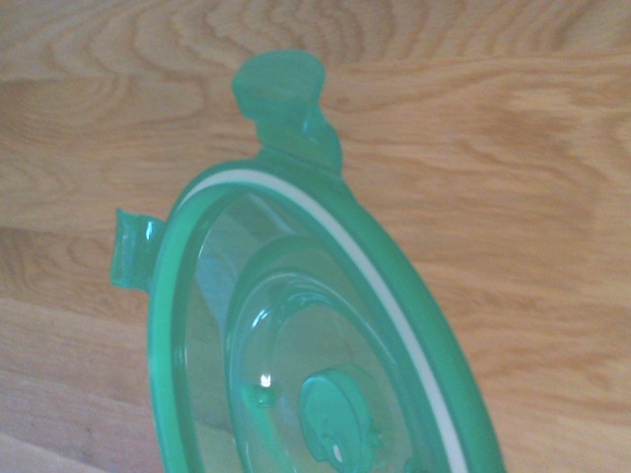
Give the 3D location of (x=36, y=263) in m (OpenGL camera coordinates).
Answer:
(-0.193, -0.022, -0.416)

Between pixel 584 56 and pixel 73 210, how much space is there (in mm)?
313

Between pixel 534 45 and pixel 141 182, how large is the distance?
0.761 ft

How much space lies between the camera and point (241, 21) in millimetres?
314

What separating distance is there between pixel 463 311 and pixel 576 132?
0.09 metres

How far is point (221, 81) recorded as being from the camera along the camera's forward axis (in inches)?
12.80

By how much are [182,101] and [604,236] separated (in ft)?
0.75

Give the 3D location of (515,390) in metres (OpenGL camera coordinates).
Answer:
(0.085, -0.069, -0.260)

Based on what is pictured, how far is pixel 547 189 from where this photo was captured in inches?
9.72

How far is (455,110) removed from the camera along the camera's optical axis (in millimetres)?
261

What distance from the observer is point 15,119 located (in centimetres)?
42.0

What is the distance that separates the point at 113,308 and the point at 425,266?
0.693 ft

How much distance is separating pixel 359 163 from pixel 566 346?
0.12 m

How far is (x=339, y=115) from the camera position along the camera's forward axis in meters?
0.29

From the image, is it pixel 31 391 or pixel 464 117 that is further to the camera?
pixel 31 391

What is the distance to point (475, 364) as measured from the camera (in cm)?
26.7

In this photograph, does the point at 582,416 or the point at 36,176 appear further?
the point at 36,176

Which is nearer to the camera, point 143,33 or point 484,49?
point 484,49

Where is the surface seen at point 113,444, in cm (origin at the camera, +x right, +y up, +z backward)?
(-13.1, -13.8, -39.0)

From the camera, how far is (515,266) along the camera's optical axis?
0.26 m

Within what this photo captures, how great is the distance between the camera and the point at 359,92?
11.15 inches
